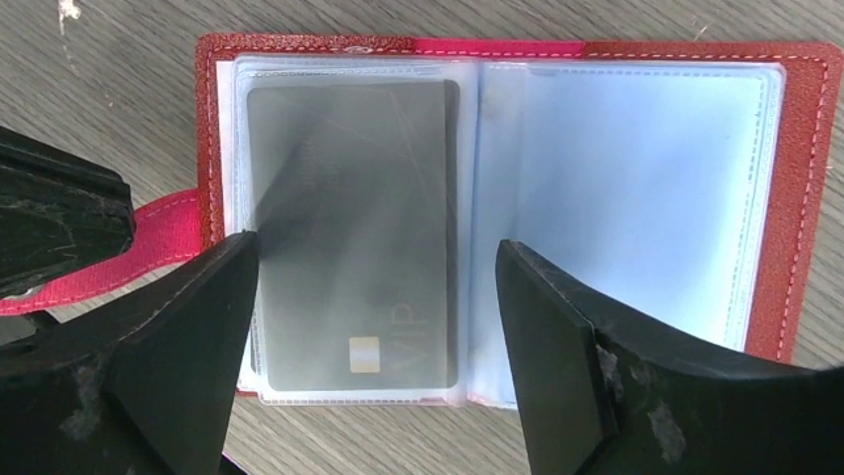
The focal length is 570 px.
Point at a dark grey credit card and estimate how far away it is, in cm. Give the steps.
Location: (353, 142)
Edge pixels: (352, 86), (359, 389)
Size in the image = √((359 − 352)² + (389 − 86)²) = 303 px
True size ≈ 8.5 cm
Depth = focal length × true size / size in the image = 570 × 8.5 / 303 = 16.0 cm
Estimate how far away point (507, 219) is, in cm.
15.2
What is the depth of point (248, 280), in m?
0.14
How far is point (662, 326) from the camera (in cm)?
8.8
